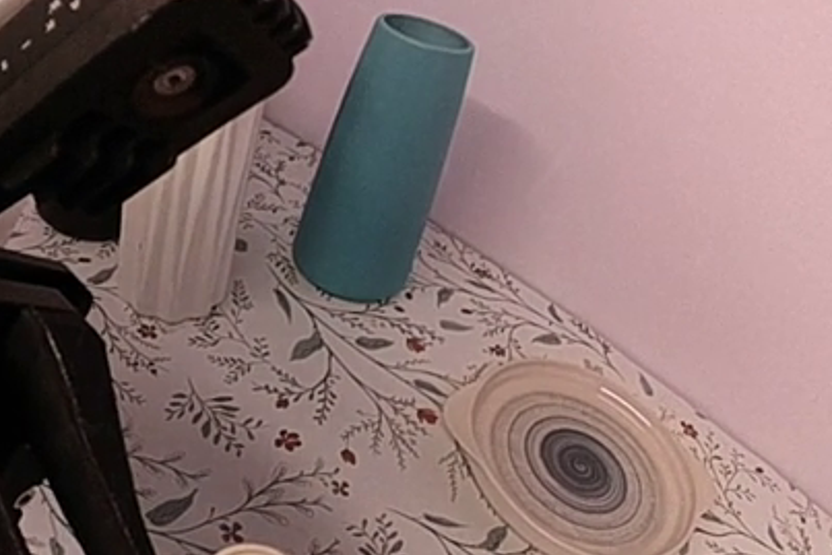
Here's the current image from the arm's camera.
Input: Would the part of the striped plate at (579,465) be in the half of this photo touching the neighbouring image if the neighbour went on the right?
Output: yes
Input: With a barrier placed midway between the teal vase at (382,161) and the ribbed white vase at (186,223), which side of it in the image, left or right, would the arm reach to grab the ribbed white vase at (186,223)?
Output: left
Input: If some code reports x(the teal vase at (382,161)) > x(the ribbed white vase at (186,223)) for this photo, which way across the image, right or left, does its x-axis run?
Output: right
